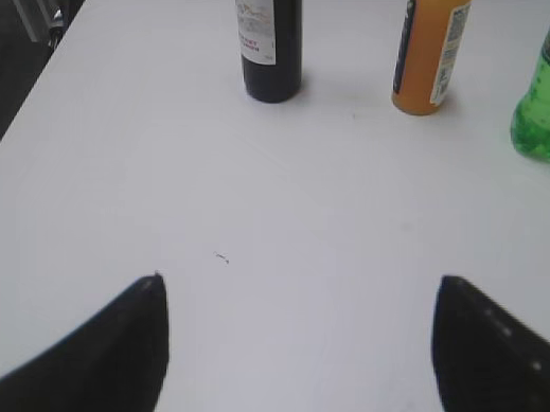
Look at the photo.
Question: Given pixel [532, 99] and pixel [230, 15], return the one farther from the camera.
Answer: pixel [230, 15]

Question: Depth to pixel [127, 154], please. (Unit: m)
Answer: 0.451

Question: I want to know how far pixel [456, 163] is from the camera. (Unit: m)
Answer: 0.449

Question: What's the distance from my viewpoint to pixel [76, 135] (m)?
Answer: 0.464

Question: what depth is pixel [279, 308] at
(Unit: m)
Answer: 0.360

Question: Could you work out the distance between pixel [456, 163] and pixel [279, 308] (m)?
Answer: 0.208

